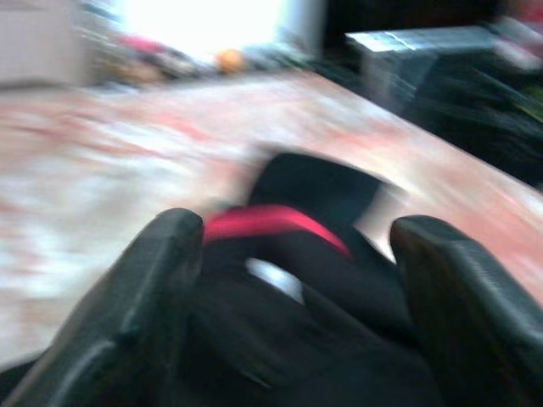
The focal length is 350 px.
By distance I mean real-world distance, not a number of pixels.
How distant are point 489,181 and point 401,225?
38.3cm

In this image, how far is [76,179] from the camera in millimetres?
419

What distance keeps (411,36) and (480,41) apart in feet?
0.74

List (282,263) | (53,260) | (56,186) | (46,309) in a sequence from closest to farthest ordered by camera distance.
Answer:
(282,263) → (46,309) → (53,260) → (56,186)

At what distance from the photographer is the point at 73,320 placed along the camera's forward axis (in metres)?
0.06

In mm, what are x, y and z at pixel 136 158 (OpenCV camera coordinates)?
(-184, -61, 460)

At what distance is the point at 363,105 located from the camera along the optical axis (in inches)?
25.82

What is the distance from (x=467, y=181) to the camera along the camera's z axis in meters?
0.41

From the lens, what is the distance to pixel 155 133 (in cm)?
53.1

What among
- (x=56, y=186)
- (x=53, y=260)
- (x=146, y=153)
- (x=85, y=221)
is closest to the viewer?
(x=53, y=260)

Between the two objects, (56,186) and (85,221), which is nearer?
(85,221)

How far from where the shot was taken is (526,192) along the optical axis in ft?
1.27

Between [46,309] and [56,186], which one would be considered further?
[56,186]

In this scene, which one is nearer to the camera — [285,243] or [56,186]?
[285,243]

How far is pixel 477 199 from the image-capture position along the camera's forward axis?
0.38 meters

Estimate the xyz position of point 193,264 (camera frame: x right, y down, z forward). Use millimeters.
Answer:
(-21, 15, 90)

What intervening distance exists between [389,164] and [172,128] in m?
0.33

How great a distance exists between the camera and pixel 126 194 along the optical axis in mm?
387

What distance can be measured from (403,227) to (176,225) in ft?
0.20

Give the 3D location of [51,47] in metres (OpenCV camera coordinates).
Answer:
(-0.529, -0.373, 0.815)

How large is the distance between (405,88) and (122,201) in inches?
25.14

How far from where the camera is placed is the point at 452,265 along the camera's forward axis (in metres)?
0.07

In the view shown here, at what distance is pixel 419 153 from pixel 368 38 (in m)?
0.34
